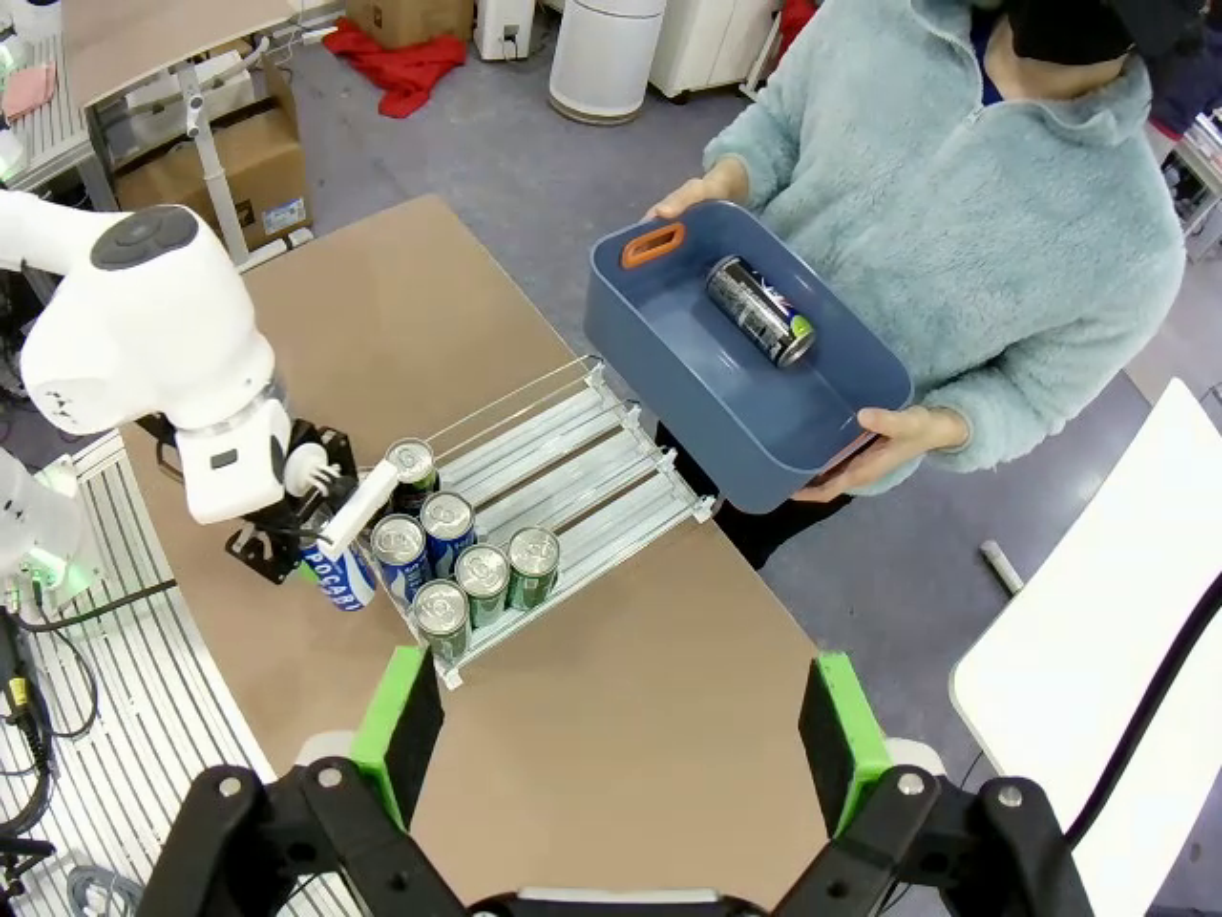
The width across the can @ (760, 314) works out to 5.2 cm.
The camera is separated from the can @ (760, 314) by 67.9 cm.
